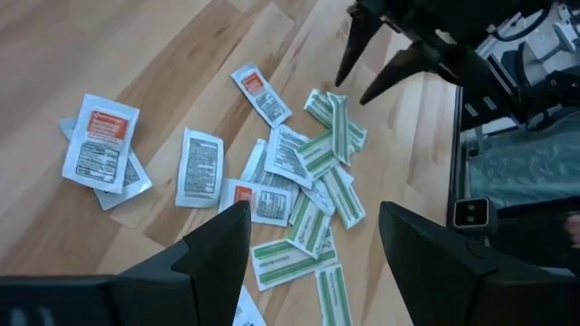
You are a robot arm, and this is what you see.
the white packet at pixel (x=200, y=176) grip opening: 3.2 centimetres
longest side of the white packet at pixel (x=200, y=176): 5.9 centimetres
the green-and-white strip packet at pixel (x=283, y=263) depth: 24.7 centimetres
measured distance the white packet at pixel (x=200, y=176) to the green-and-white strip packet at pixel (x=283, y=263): 10.0 centimetres
